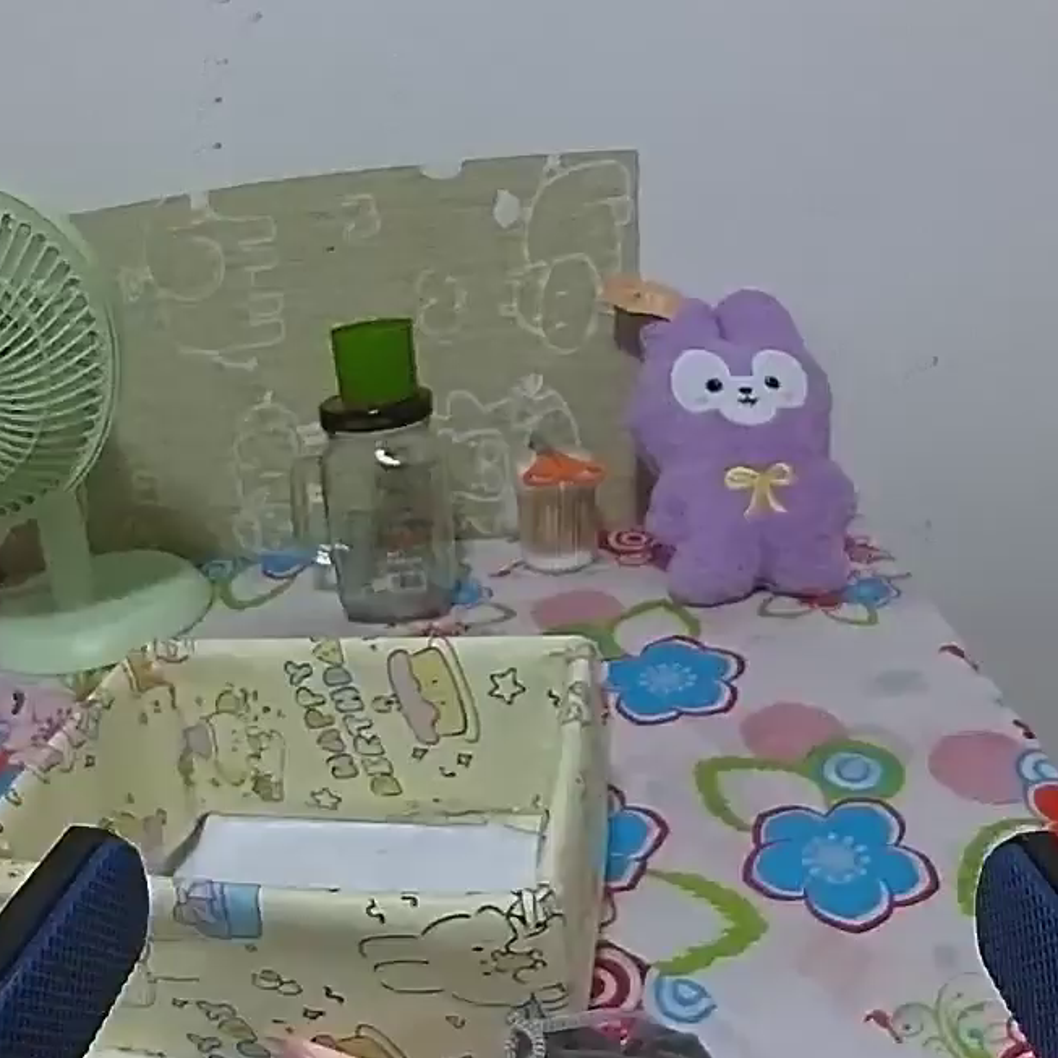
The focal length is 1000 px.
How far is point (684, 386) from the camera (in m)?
0.64
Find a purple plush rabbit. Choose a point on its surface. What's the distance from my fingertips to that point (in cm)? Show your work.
Where the fingertips would meet: pixel (569, 828), depth ~ 12.9 cm
Purple plush rabbit: pixel (752, 499), depth ~ 60.1 cm
Forward = object depth - fingertip depth = 60.1 - 12.9 = 47.2 cm
Right of the fingertips ~ 11.5 cm
Down from the fingertips ~ -6.9 cm
Distance = sqrt(forward**2 + right**2 + down**2) = sqrt(47.2**2 + 11.5**2 + (-6.9)**2) = 49.1 cm
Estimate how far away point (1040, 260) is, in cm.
67.8
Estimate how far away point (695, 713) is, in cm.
49.9
